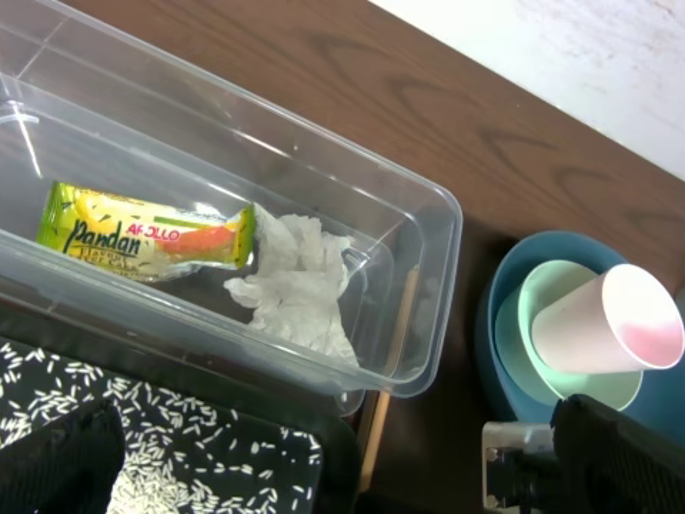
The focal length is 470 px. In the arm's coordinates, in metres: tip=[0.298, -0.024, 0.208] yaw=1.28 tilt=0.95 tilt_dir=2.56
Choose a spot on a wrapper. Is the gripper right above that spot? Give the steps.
Wrapper: pixel (140, 236)
Where the gripper would land: (202, 454)
Gap right in the image ~ -0.057 m
Gap up in the image ~ 0.130 m
Image right, in the arm's axes = (cos(yaw), sin(yaw)) = (cos(1.28), sin(1.28)) = (0.287, 0.958)
Image up, in the arm's axes = (-sin(yaw), cos(yaw)) = (-0.958, 0.287)
Move = gap right * image right + gap up * image up = -0.057 * (0.287, 0.958) + 0.130 * (-0.958, 0.287) = (-0.141, -0.017) m
New position = tip + move = (0.298, -0.024) + (-0.141, -0.017) = (0.157, -0.041) m
Length of the move = sqrt((-0.141)**2 + (-0.017)**2) = 0.142 m
Lined up (within 0.02 m)? 0.142 >= 0.02, so no
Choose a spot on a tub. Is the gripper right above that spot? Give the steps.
Tub: pixel (425, 214)
Where the gripper would land: (202, 454)
Gap right in the image ~ 0.113 m
Gap up in the image ~ 0.142 m
Image right, in the arm's axes = (cos(yaw), sin(yaw)) = (cos(1.28), sin(1.28)) = (0.287, 0.958)
Image up, in the arm's axes = (-sin(yaw), cos(yaw)) = (-0.958, 0.287)
Move = gap right * image right + gap up * image up = 0.113 * (0.287, 0.958) + 0.142 * (-0.958, 0.287) = (-0.104, 0.149) m
New position = tip + move = (0.298, -0.024) + (-0.104, 0.149) = (0.194, 0.125) m
Length of the move = sqrt((-0.104)**2 + 0.149**2) = 0.182 m
Lined up (within 0.02 m)? 0.182 >= 0.02, so no
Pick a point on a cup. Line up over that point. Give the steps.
Cup: pixel (597, 329)
Where the gripper would land: (202, 454)
Gap right in the image ~ 0.242 m
Gap up in the image ~ 0.080 m
Image right, in the arm's axes = (cos(yaw), sin(yaw)) = (cos(1.28), sin(1.28)) = (0.287, 0.958)
Image up, in the arm's axes = (-sin(yaw), cos(yaw)) = (-0.958, 0.287)
Move = gap right * image right + gap up * image up = 0.242 * (0.287, 0.958) + 0.080 * (-0.958, 0.287) = (-0.007, 0.255) m
New position = tip + move = (0.298, -0.024) + (-0.007, 0.255) = (0.291, 0.231) m
Length of the move = sqrt((-0.007)**2 + 0.255**2) = 0.255 m
Lined up already (within 0.02 m)? 0.255 >= 0.02, so no
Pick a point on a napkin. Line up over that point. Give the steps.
Napkin: pixel (297, 287)
Where the gripper would land: (202, 454)
Gap right in the image ~ 0.041 m
Gap up in the image ~ 0.096 m
Image right, in the arm's axes = (cos(yaw), sin(yaw)) = (cos(1.28), sin(1.28)) = (0.287, 0.958)
Image up, in the arm's axes = (-sin(yaw), cos(yaw)) = (-0.958, 0.287)
Move = gap right * image right + gap up * image up = 0.041 * (0.287, 0.958) + 0.096 * (-0.958, 0.287) = (-0.080, 0.067) m
New position = tip + move = (0.298, -0.024) + (-0.080, 0.067) = (0.218, 0.043) m
Length of the move = sqrt((-0.080)**2 + 0.067**2) = 0.104 m
Lined up already (within 0.02 m)? 0.104 >= 0.02, so no
